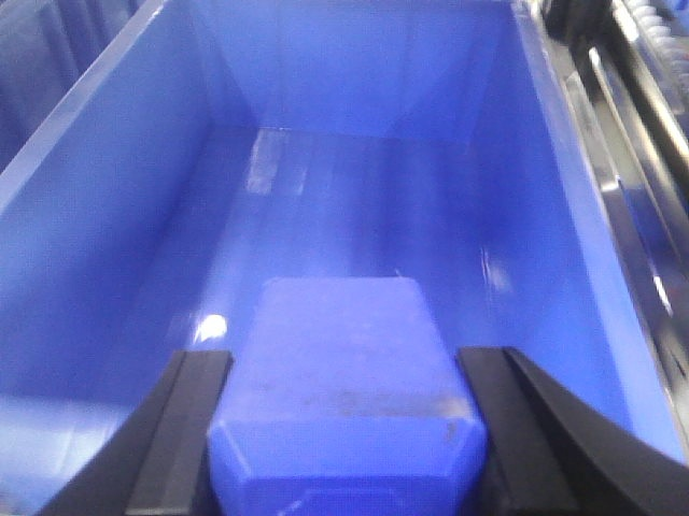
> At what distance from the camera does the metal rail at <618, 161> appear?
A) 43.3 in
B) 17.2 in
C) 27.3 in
C
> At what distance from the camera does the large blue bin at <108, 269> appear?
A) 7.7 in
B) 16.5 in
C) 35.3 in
B
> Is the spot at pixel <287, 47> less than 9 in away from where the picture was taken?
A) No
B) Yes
A
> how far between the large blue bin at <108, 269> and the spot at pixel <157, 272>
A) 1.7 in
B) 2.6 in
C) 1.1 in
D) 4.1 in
B
